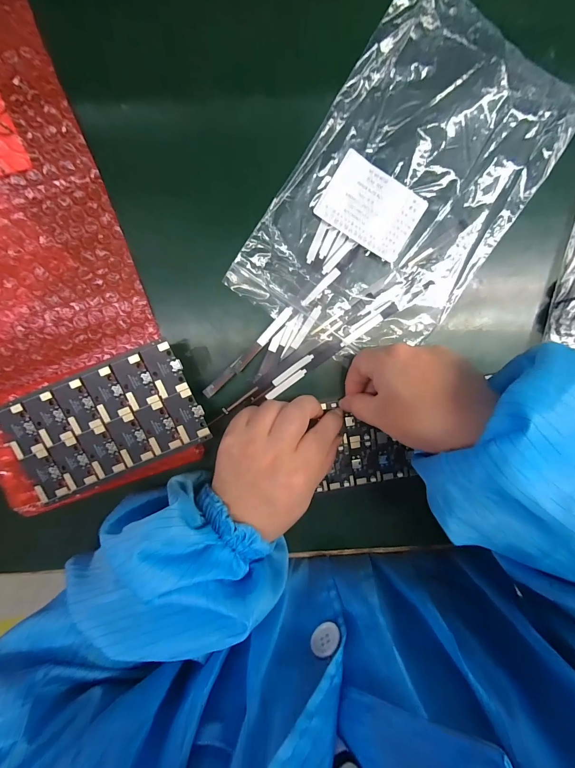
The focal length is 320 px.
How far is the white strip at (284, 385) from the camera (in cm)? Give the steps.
Endpoints: (266, 399), (306, 370)
Actual size ≈ 3.9 cm
Size in the image = √((306 - 266)² + (399 - 370)²) = 49 px
Distance = focal length × actual size / size in the image = 320 × 3.9 / 49 = 25.5 cm
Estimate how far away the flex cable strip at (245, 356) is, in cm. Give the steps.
Endpoints: (205, 397), (293, 310)
Actual size ≈ 9.4 cm
Size in the image = √((293 - 205)² + (397 - 310)²) = 124 px
Distance = focal length × actual size / size in the image = 320 × 9.4 / 124 = 24.3 cm
